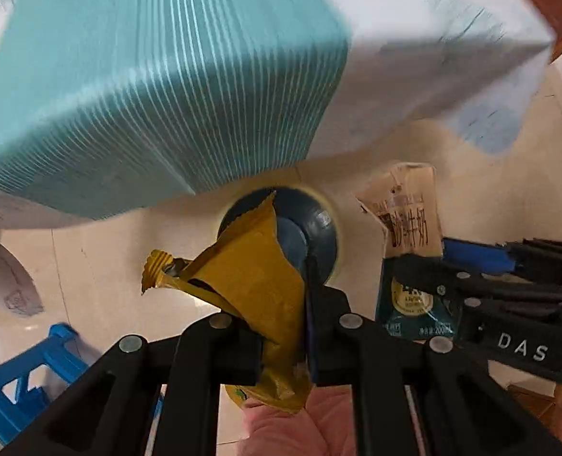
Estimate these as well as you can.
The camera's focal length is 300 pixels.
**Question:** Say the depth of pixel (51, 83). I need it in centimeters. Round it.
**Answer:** 11 centimeters.

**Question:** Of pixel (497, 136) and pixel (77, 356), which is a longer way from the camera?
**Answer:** Pixel (77, 356).

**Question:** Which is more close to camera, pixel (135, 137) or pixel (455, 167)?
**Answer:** Pixel (135, 137).

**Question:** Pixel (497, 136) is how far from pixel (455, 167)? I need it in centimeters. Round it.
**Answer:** 63 centimeters.

